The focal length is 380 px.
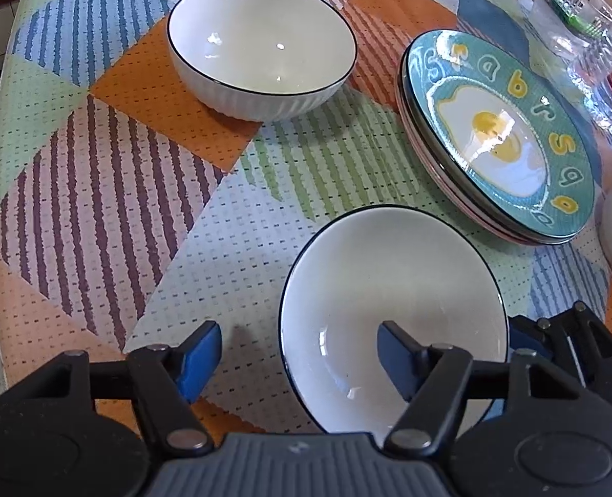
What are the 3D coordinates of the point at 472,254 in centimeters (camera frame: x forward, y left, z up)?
(17.3, -8.1, -0.3)

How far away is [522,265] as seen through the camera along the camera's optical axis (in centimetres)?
27.2

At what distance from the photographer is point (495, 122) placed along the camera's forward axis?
283 mm

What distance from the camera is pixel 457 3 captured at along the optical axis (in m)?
0.41

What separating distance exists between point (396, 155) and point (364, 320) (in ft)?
0.46

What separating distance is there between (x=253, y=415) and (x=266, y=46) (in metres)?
0.23

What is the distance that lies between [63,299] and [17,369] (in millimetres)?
49

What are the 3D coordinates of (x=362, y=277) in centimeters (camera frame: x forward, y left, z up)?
(18.0, -2.7, -1.4)

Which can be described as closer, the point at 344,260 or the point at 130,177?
the point at 344,260

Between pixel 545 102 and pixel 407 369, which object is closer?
pixel 407 369

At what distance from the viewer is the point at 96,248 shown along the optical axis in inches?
7.46

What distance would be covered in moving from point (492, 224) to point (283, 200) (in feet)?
0.44

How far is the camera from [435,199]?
0.878 feet

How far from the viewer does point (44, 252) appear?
17.9cm

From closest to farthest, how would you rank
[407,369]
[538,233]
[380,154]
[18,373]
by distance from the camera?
[407,369]
[18,373]
[538,233]
[380,154]

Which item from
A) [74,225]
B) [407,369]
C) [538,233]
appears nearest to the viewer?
[407,369]

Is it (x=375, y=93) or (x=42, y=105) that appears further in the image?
(x=375, y=93)

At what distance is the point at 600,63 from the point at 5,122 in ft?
2.25

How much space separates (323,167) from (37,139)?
0.640ft

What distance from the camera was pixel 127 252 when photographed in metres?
0.20

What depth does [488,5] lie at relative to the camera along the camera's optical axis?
43.9 centimetres

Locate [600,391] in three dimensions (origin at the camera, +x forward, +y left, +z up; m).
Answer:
(0.136, -0.145, -0.071)

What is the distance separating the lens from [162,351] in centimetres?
9.8
